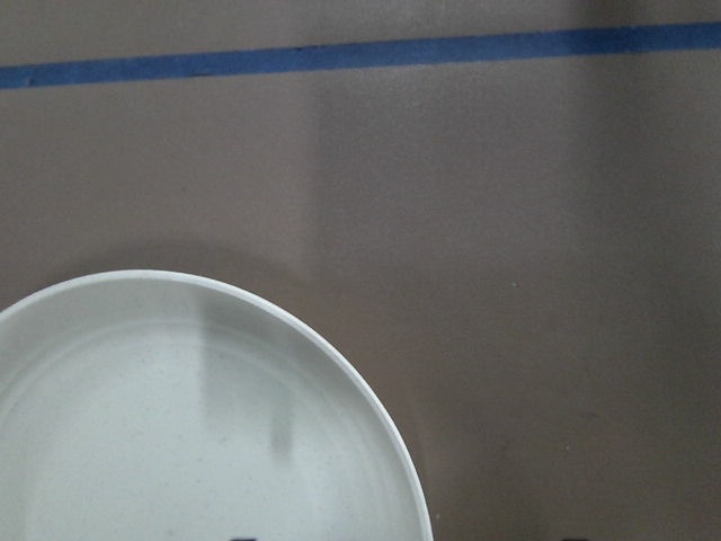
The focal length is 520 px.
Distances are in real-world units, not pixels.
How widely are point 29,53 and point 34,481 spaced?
17.8 centimetres

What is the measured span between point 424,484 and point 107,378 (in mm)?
130

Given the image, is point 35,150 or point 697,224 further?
point 35,150

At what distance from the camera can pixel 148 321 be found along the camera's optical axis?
0.651 ft

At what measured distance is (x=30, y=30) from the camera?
221mm

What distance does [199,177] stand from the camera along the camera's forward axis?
211 mm

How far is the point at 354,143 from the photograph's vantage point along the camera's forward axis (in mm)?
204

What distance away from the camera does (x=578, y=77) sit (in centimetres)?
19.6

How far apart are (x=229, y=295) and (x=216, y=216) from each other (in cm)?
4.0

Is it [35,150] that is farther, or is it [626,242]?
[35,150]

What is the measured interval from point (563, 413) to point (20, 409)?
21.0 centimetres

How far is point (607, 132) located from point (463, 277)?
0.076 meters

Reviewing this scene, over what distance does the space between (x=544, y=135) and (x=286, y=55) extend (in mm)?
106

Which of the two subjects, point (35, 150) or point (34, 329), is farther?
point (35, 150)

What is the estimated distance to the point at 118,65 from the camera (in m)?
0.216

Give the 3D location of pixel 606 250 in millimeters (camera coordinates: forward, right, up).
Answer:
(193, 91, 7)

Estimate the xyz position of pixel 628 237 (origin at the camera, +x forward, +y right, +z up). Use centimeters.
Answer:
(19.2, 9.8, 1.2)

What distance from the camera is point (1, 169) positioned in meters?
0.220

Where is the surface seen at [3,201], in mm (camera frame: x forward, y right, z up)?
(220, -151, 29)

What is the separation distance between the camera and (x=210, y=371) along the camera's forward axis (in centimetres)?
20.3

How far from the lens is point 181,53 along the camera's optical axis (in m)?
0.213
